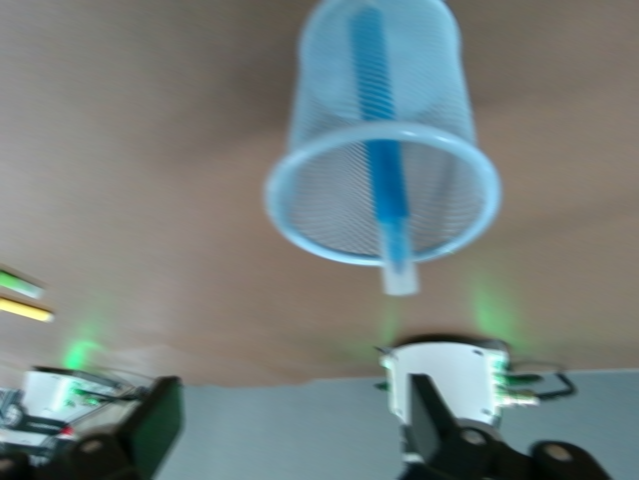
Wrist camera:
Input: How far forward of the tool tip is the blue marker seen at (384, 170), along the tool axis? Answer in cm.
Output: ~2.2cm
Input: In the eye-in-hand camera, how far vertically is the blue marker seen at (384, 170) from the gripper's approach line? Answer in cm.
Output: up: 9.0cm
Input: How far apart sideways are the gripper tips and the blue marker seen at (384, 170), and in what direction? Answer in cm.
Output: right: 4.0cm
